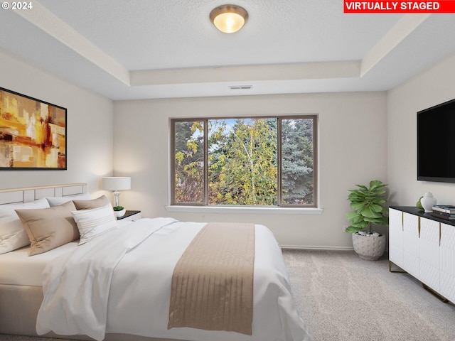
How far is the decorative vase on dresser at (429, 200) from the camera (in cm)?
257.2
